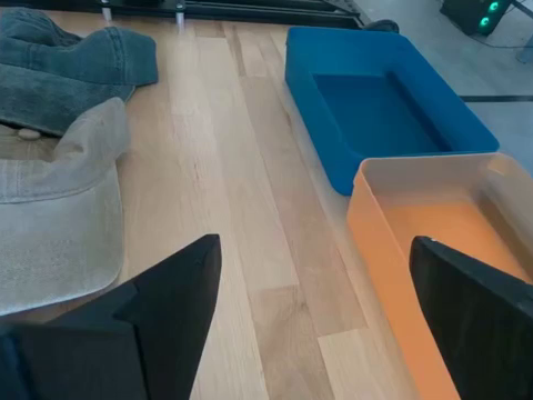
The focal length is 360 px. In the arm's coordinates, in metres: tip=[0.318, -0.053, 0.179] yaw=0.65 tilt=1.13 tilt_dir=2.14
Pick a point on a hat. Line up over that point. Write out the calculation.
Hat: at (51, 72)
Going straight down, the gripper lands: below the picture
Gap right in the picture ~ -0.234 m
Gap up in the picture ~ 0.290 m
Picture right, in the arm's axes = (cos(yaw), sin(yaw)) = (cos(0.65), sin(0.65)) = (0.796, 0.605)
Picture up, in the arm's axes = (-sin(yaw), cos(yaw)) = (-0.605, 0.796)
Move = gap right * picture right + gap up * picture up = -0.234 * (0.796, 0.605) + 0.290 * (-0.605, 0.796) = (-0.362, 0.089) m
Goal = tip + move = (0.318, -0.053) + (-0.362, 0.089) = (-0.044, 0.036) m
Distance to move = sqrt((-0.362)**2 + 0.089**2) = 0.373 m
Lined up to begin with (within 0.02 m)? 0.373 >= 0.02, so no
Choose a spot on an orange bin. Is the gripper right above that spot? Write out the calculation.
Orange bin: at (468, 200)
Going straight down, the gripper lands: below the picture
Gap right in the picture ~ 0.235 m
Gap up in the picture ~ 0.227 m
Picture right, in the arm's axes = (cos(yaw), sin(yaw)) = (cos(0.65), sin(0.65)) = (0.796, 0.605)
Picture up, in the arm's axes = (-sin(yaw), cos(yaw)) = (-0.605, 0.796)
Move = gap right * picture right + gap up * picture up = 0.235 * (0.796, 0.605) + 0.227 * (-0.605, 0.796) = (0.050, 0.323) m
Goal = tip + move = (0.318, -0.053) + (0.050, 0.323) = (0.368, 0.270) m
Distance to move = sqrt(0.050**2 + 0.323**2) = 0.327 m
Lined up (within 0.02 m)? 0.327 >= 0.02, so no
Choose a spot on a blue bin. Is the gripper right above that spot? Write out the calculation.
Blue bin: at (382, 110)
Going straight down, the gripper lands: below the picture
Gap right in the picture ~ 0.161 m
Gap up in the picture ~ 0.385 m
Picture right, in the arm's axes = (cos(yaw), sin(yaw)) = (cos(0.65), sin(0.65)) = (0.796, 0.605)
Picture up, in the arm's axes = (-sin(yaw), cos(yaw)) = (-0.605, 0.796)
Move = gap right * picture right + gap up * picture up = 0.161 * (0.796, 0.605) + 0.385 * (-0.605, 0.796) = (-0.105, 0.404) m
Goal = tip + move = (0.318, -0.053) + (-0.105, 0.404) = (0.213, 0.351) m
Distance to move = sqrt((-0.105)**2 + 0.404**2) = 0.417 m
Lined up (within 0.02 m)? 0.417 >= 0.02, so no
